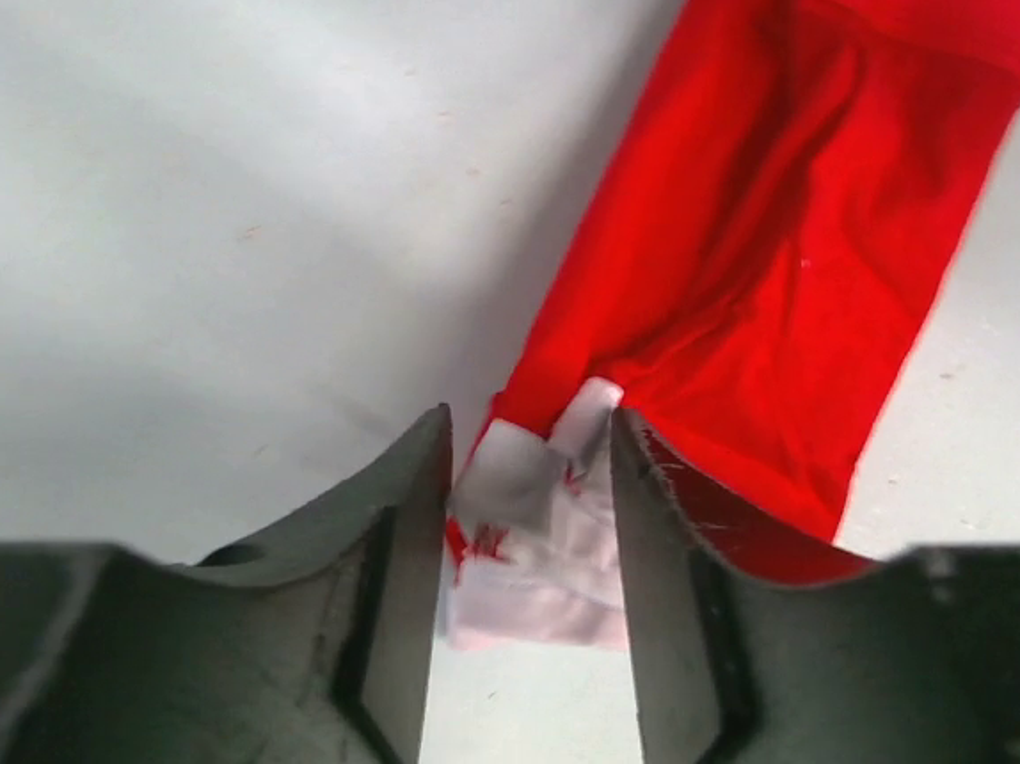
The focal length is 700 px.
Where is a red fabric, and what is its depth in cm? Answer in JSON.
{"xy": [766, 240], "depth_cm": 16.2}
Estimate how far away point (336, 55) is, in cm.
17.6
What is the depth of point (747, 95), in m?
0.179
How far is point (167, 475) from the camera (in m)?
0.168
